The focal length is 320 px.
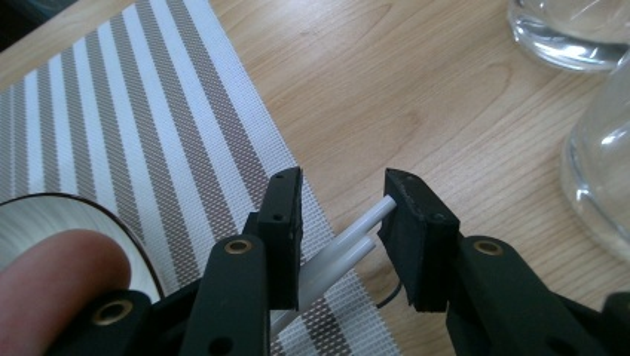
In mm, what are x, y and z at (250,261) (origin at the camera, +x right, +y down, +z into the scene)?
(-12, 16, 61)

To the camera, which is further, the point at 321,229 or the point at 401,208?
the point at 321,229

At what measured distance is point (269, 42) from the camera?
6.97 inches

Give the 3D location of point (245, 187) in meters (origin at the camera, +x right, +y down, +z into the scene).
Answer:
(-0.031, 0.005, 0.148)

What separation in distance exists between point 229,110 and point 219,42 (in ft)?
0.168

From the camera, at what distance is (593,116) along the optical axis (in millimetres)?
111

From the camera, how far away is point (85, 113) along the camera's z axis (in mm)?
203

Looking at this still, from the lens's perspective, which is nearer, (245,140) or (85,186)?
(245,140)

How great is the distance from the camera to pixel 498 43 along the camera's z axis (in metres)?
0.136

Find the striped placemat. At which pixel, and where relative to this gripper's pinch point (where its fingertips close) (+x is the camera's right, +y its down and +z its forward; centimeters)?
[149,126], offset (-10.3, -3.6, 6.7)

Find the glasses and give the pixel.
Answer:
(593, 178)

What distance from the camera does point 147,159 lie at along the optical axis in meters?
0.172

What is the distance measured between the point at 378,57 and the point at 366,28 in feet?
0.064

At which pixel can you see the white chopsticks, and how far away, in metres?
[349, 245], 0.090 metres

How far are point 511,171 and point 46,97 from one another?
0.935 ft

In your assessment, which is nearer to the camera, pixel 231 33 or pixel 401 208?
pixel 401 208

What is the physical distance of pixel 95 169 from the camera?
18.2cm

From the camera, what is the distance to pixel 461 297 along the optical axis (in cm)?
6.6

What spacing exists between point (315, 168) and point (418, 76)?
0.061 metres

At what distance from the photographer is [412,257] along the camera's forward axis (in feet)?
0.253
